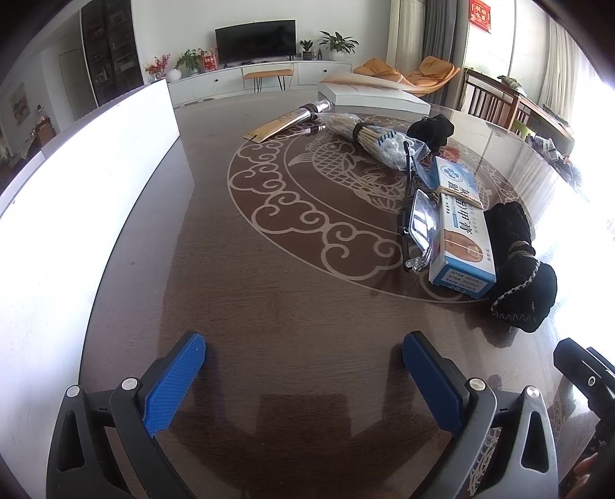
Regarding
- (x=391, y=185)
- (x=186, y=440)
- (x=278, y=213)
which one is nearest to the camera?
(x=186, y=440)

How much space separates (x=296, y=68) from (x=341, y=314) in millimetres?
2775

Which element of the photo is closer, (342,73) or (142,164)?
(142,164)

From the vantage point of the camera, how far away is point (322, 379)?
0.106 metres

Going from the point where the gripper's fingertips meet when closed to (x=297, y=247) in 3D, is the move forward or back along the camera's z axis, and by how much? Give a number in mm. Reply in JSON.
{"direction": "forward", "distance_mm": 22}

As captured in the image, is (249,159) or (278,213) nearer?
(278,213)

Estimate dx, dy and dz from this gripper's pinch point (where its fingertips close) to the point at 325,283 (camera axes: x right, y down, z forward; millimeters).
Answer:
(14, -25, 6)

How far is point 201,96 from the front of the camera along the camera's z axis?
78.09 inches

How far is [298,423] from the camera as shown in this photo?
0.093m

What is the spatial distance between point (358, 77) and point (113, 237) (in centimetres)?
49.9

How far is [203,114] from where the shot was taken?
1.139 feet

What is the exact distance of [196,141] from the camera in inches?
10.44

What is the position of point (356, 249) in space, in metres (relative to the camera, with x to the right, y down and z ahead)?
(0.036, -0.012, 0.151)

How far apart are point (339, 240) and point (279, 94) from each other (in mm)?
427

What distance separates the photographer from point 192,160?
0.760ft

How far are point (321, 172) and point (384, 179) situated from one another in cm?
5.8

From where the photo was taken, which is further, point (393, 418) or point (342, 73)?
point (342, 73)

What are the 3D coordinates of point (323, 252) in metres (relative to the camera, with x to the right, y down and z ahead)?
(0.014, -0.009, 0.150)

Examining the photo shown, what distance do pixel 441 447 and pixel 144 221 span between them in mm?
265

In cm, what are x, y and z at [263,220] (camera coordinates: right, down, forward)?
(-2.8, -3.4, 16.8)

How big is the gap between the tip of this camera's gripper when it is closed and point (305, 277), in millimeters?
30

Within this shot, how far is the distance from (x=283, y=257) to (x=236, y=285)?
34 mm

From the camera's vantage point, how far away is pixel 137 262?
14.8 centimetres

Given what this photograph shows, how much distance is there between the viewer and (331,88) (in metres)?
0.357

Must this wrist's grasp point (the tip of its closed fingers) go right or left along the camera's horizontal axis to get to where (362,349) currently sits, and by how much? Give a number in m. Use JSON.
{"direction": "right", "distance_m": 0.032}

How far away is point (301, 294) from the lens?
0.133 meters

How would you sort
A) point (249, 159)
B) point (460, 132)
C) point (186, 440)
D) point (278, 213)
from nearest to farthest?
point (186, 440) → point (278, 213) → point (249, 159) → point (460, 132)
